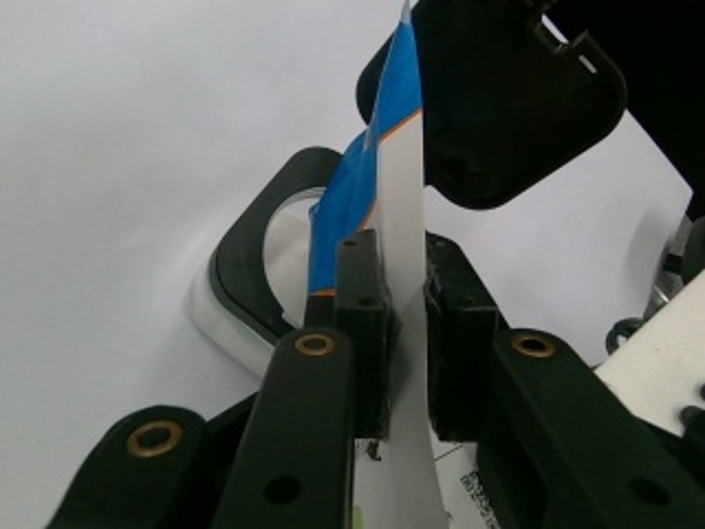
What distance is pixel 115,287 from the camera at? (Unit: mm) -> Depth: 216 millimetres.
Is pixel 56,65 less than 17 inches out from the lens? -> yes
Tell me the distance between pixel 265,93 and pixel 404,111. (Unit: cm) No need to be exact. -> About 20 centimetres, straight-line.
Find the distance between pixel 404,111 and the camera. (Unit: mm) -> 102 millimetres from the camera.
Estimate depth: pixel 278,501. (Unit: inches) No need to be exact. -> Somewhere near 2 inches.
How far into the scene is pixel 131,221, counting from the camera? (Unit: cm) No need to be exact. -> I'd estimate 23 centimetres.
